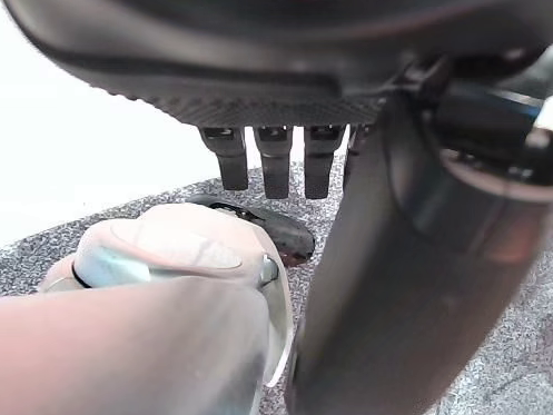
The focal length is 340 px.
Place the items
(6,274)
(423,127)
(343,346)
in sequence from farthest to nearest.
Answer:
(6,274) → (343,346) → (423,127)

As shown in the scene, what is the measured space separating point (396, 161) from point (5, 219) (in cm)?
52.4

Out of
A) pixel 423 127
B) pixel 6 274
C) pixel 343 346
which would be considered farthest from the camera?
pixel 6 274

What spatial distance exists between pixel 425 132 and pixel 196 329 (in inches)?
3.40

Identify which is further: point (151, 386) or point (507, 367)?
point (507, 367)

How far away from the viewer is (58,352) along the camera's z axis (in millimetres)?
73

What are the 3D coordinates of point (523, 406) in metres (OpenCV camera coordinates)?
(0.394, 0.318, 0.521)

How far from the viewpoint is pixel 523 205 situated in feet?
0.167

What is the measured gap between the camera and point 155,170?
0.467 meters

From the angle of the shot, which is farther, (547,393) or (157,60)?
(547,393)

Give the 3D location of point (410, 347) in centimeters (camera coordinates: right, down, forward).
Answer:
(2.8, 2.9, 6.9)

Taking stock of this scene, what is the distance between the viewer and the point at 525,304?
1.756ft

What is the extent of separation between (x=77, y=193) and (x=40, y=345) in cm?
43.4

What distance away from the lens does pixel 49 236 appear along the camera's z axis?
1.444 feet

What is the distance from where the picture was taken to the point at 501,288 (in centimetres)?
5.9

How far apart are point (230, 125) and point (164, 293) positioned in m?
0.060

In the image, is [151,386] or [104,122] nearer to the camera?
[151,386]

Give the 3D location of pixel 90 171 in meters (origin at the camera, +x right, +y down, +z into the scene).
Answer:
(-0.245, -0.046, 0.455)

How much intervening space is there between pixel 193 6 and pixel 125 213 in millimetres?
449

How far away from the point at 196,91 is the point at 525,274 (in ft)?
0.225

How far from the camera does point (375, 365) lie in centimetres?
7.5

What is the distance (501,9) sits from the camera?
0.145 feet

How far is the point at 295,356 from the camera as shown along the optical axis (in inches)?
3.94
